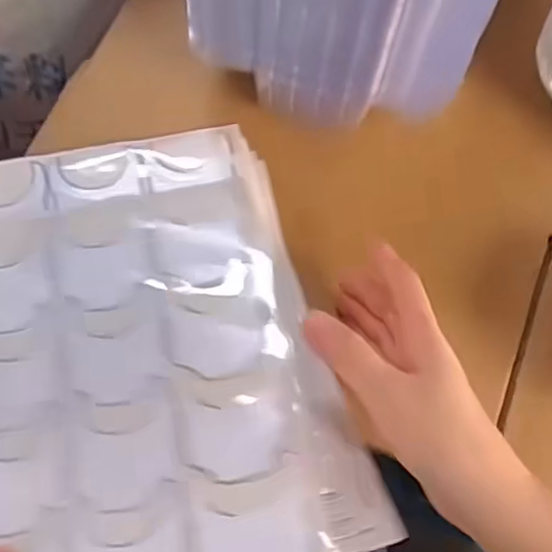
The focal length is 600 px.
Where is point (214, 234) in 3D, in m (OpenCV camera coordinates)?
(-0.038, -0.025, 0.378)

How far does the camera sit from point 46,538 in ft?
0.94

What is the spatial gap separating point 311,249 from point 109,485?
19.2 centimetres

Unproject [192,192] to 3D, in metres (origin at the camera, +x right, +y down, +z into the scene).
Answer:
(-0.053, -0.052, 0.394)

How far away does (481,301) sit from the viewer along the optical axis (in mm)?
389

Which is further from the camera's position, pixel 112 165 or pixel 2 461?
pixel 112 165

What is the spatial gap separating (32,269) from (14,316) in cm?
3.1

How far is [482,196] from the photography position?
0.41 m

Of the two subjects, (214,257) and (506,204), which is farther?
(506,204)

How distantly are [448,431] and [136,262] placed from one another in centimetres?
20.9

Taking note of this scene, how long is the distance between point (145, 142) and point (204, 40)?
78mm

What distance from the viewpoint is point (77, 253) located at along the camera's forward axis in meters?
0.38

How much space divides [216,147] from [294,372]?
166 millimetres

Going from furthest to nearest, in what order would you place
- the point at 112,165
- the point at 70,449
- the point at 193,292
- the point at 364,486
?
the point at 112,165
the point at 193,292
the point at 70,449
the point at 364,486

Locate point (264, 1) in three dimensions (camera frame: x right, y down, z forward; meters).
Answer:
(-0.006, -0.151, 0.349)

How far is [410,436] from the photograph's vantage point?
266mm

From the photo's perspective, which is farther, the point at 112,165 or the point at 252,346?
the point at 112,165

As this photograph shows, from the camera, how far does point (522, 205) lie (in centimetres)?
41.0

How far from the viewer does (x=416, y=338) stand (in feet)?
0.94

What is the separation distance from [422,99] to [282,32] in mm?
97

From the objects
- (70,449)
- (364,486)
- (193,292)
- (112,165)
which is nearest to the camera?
(364,486)

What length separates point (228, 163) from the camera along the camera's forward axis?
40.6 cm

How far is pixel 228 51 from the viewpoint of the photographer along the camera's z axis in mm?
382
